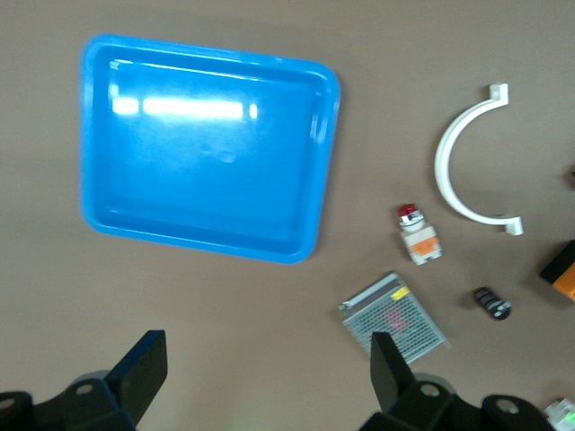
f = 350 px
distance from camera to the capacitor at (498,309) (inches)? 18in
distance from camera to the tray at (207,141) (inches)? 19in
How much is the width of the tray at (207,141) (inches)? 13in
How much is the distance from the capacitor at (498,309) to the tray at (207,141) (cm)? 45cm
